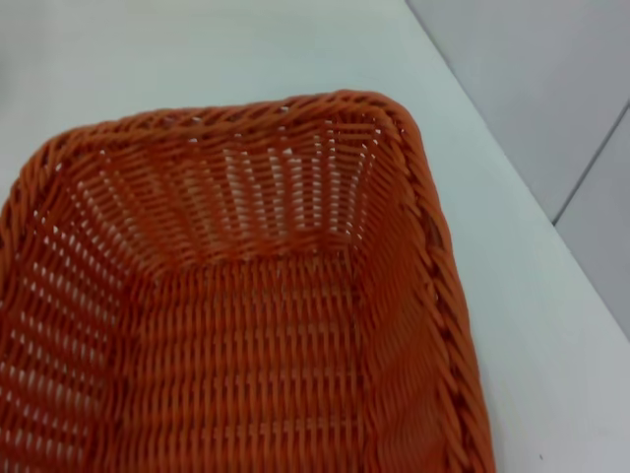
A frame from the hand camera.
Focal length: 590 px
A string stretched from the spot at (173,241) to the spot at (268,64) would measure 0.213 m.
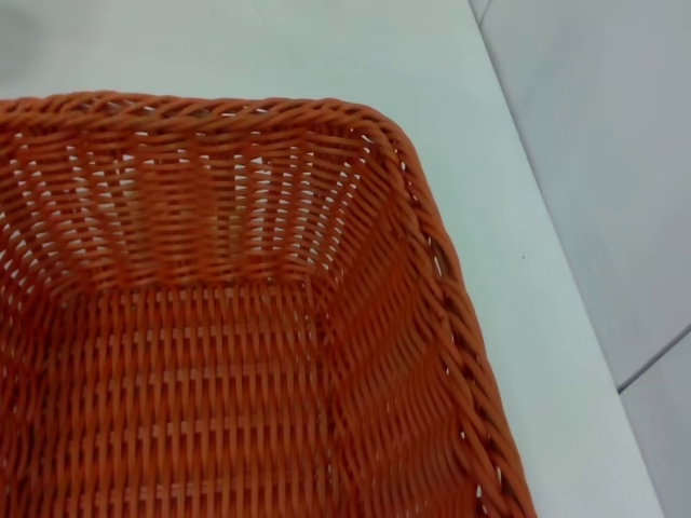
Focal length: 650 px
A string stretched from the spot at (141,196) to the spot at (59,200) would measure 0.033 m.
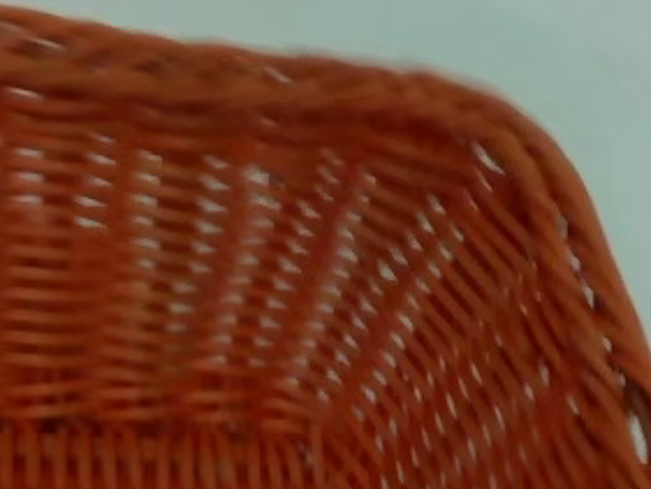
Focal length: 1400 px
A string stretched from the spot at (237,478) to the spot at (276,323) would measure 0.038 m.
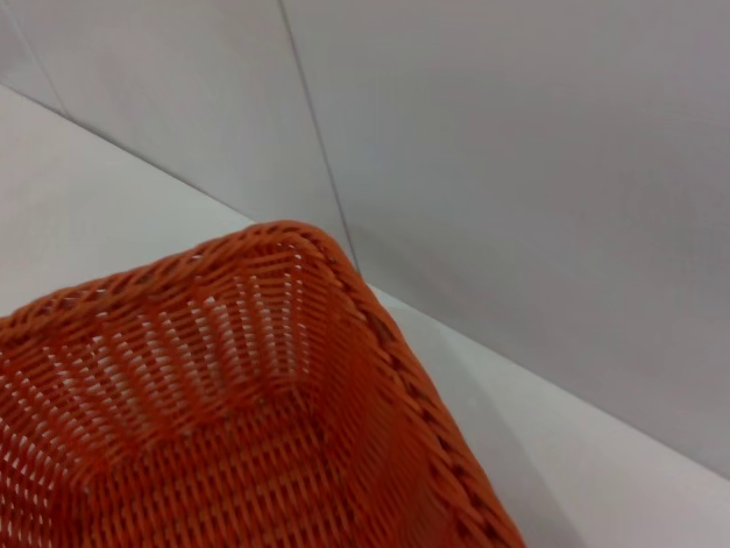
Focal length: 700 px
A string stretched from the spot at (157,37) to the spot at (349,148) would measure 0.160 m.
